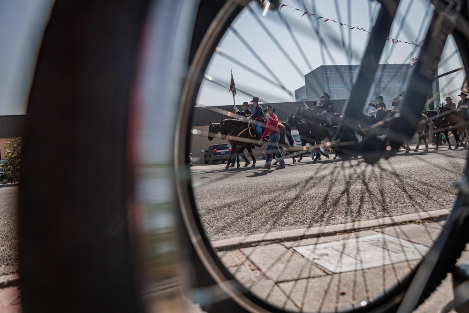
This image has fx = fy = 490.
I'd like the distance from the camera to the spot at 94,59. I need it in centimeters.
180.7 cm
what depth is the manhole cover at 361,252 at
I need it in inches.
128.2 in
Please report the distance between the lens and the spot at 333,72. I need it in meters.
3.174 m
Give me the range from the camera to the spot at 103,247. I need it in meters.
1.782 m
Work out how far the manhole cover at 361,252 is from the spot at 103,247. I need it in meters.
2.004 m
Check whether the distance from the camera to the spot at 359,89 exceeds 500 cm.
no
